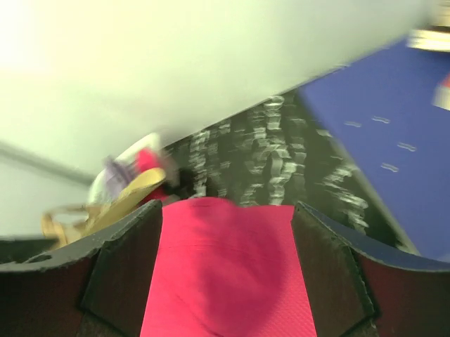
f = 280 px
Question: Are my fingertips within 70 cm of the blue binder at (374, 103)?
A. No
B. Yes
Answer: B

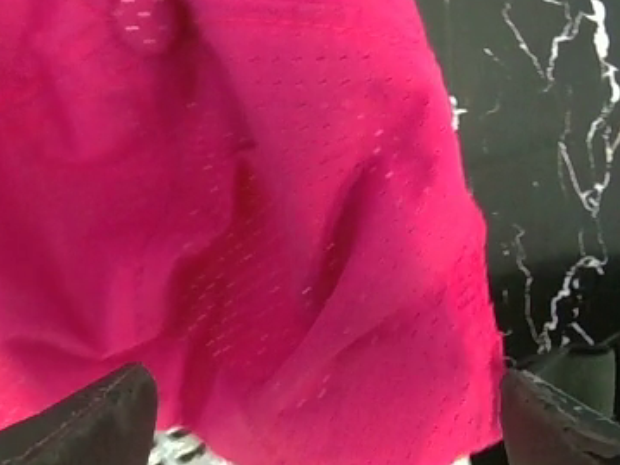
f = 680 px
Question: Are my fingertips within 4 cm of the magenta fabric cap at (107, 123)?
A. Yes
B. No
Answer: B

